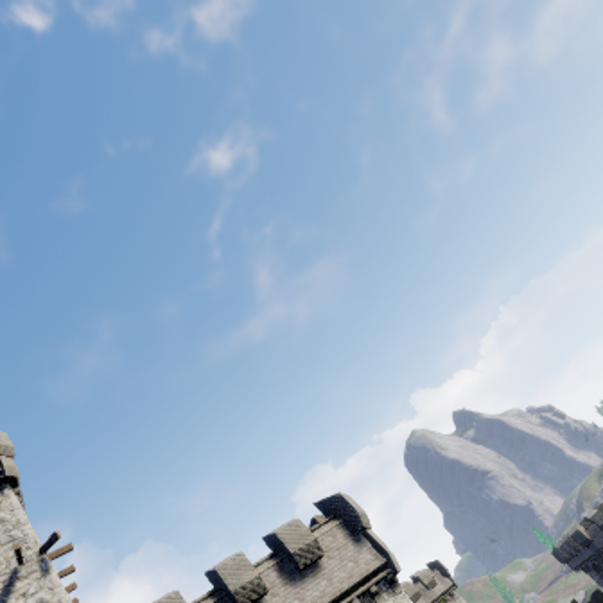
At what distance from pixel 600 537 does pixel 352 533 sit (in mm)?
51701

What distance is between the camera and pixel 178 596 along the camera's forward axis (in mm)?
19182

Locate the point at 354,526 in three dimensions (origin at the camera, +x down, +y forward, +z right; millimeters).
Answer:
(9794, 23876, 2165)

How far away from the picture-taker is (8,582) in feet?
77.4

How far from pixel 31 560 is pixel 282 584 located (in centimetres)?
1284

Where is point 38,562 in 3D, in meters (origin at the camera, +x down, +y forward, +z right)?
(12.65, 24.70, -12.68)

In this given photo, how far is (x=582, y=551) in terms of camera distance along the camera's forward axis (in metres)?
65.3

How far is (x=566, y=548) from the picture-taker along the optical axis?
221 ft

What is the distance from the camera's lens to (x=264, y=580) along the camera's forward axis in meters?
21.1

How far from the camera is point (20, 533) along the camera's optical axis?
25623 mm

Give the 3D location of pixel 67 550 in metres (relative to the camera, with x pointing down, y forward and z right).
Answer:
(12.78, 26.46, -11.99)

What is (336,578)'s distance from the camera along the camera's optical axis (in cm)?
2192

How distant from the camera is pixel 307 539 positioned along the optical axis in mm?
22462

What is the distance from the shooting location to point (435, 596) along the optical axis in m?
56.8
